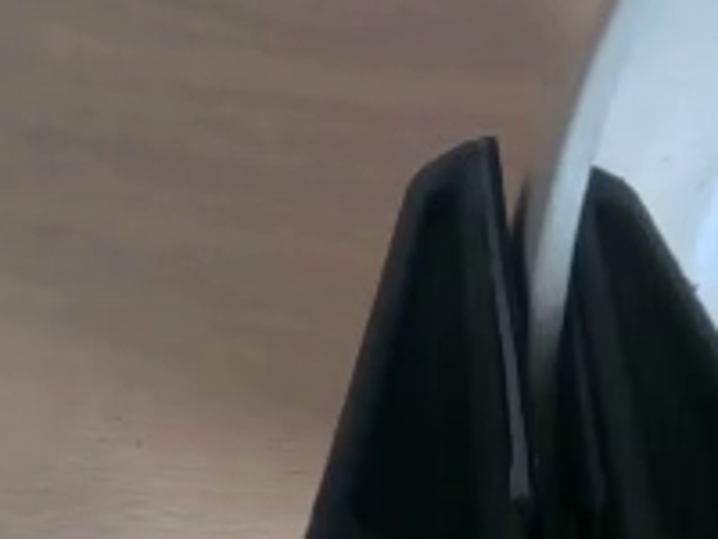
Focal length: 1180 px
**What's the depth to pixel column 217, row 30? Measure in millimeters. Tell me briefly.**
198 millimeters.

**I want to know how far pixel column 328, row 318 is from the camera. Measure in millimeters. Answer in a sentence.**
It's roughly 191 millimeters from the lens.

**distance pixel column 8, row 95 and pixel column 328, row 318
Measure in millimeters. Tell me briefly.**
Straight line: 60 millimeters.

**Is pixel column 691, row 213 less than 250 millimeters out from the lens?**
yes

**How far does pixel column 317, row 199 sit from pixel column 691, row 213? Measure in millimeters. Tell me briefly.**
Just about 65 millimeters.

